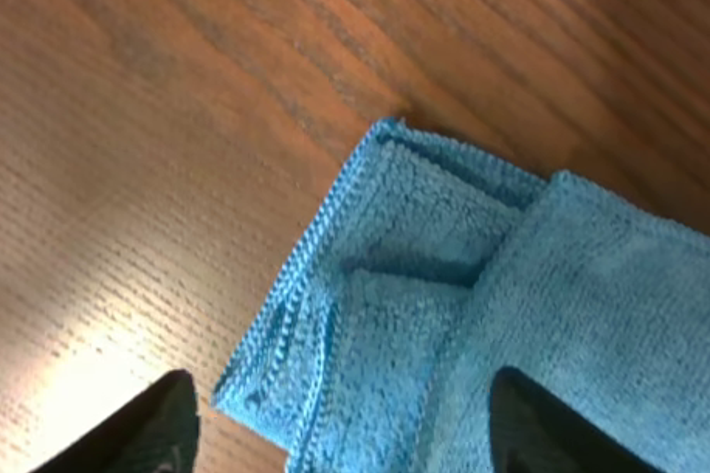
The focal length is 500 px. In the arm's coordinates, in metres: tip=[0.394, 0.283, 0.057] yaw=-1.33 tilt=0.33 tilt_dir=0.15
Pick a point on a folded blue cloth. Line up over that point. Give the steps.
Folded blue cloth: pixel (574, 332)
Spot straight below the gripper: (331, 335)
Offset right in the picture ≈ 0.068 m
Offset up in the picture ≈ 0.000 m
Picture right, in the arm's axes = (cos(yaw), sin(yaw)) = (cos(-1.33), sin(-1.33)) = (0.238, -0.971)
Picture up, in the arm's axes = (-sin(yaw), cos(yaw)) = (0.971, 0.238)
Move = offset right × picture right + offset up × picture up = 0.068 × (0.238, -0.971) + 0.000 × (0.971, 0.238) = (0.016, -0.066) m
New position = tip + move = (0.394, 0.283) + (0.016, -0.066) = (0.410, 0.217) m
Length of the move = √(0.016² + (-0.066)²) = 0.068 m
Lined up before the move (within 0.02 m)? 0.068 ≥ 0.02, so no
